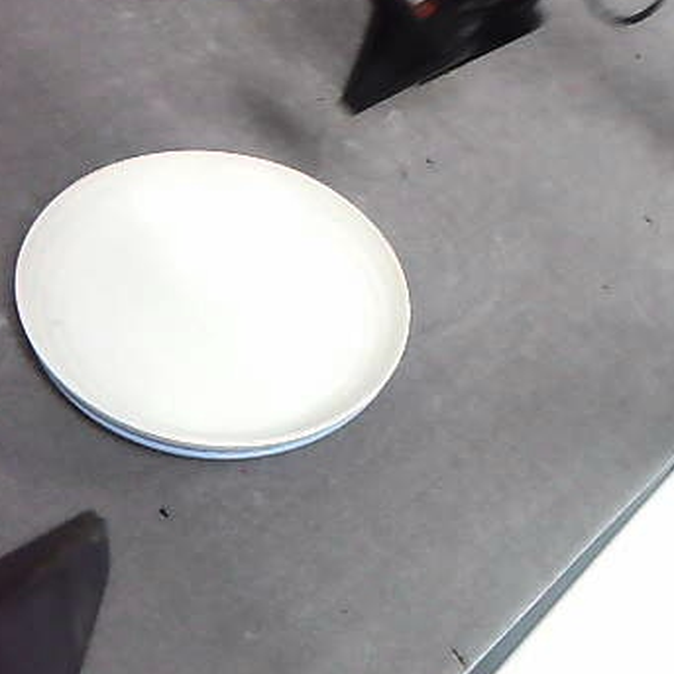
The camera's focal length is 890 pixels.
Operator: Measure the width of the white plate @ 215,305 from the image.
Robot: 207mm
